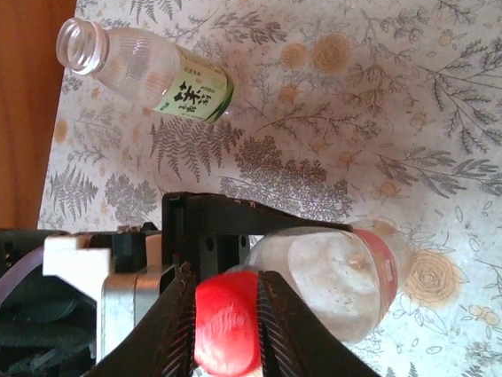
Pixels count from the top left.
Question: Looking at a see-through print of this image from the printed side, is the red cap at (x=223, y=335) to the right or left of the green-labelled bottle at (x=147, y=74)?
Answer: Right.

Question: If the camera were centred on the red cap at (x=223, y=335) and should pan to centre the green-labelled bottle at (x=147, y=74), which pan direction would be an error, left or right?
Answer: Right.

Question: If a cord tied at the lens exactly reached the green-labelled bottle at (x=147, y=74), would it be too short for the red cap at (x=223, y=335)?
Answer: No.

Question: Dragging both straight at the camera, does the green-labelled bottle at (x=147, y=74) reach it before the red cap at (x=223, y=335)?
Answer: No.

Question: Turn the image upside down: which of the green-labelled bottle at (x=147, y=74) or the red cap at (x=223, y=335) would now appear higher?
Answer: The red cap.

